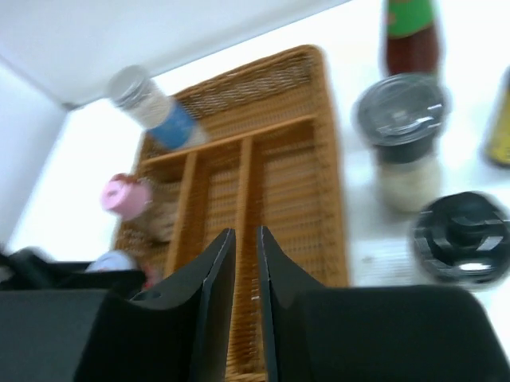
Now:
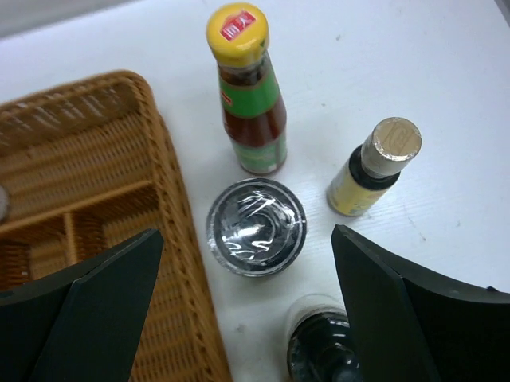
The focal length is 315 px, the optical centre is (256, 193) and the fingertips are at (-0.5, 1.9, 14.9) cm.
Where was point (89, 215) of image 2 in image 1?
[259, 151]
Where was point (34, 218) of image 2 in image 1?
[224, 140]
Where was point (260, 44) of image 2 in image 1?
out of view
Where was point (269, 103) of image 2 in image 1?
[426, 21]
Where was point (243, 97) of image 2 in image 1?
[405, 11]
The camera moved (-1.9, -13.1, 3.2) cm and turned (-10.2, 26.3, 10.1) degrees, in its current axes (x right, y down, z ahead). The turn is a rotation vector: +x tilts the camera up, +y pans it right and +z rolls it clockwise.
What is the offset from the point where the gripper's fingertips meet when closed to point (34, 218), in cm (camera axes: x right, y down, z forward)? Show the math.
Match in image 1: (224, 140)
Lens distortion: small
Corrected for the turn = (224, 140) rotated by (10.2, -26.3, -10.1) degrees = (34, 86)
Shift in y = 86 - 218 = -132 px
Pixels from centre = 86 - 193 = -107 px
Depth = (focal length * move down - pixels from centre * move ahead) / shift = (315 * (-13.1) - (-107) * 3.2) / (-132) = (-4126.5 - (-342.4)) / (-132) = -3784.1 / (-132) = 28.7 cm
Right of the camera ≈ -20.5 cm
Down from the camera ≈ 2.3 cm
Offset = (right, down, depth) - fingertips = (-20.5, 2.3, 28.7) - (-0.5, 1.9, 14.9) = (-20.0, 0.4, 13.8) cm
Would closing now pinch that exact spot? no
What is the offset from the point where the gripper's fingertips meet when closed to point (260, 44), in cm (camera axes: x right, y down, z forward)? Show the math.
Match in image 1: out of view, so can't triangulate
Depth by eye ≈ 16.1 cm
Right of the camera = (x - centre x) * depth / focal length = (260 - 256) * 16.1 / 315 = 0.2 cm
Down from the camera = (y - centre y) * depth / focal length = (44 - 193) * 16.1 / 315 = -7.6 cm
Offset = (right, down, depth) - fingertips = (0.2, -7.6, 16.1) - (-0.5, 1.9, 14.9) = (0.7, -9.5, 1.2) cm
Would closing now pinch that exact spot? no
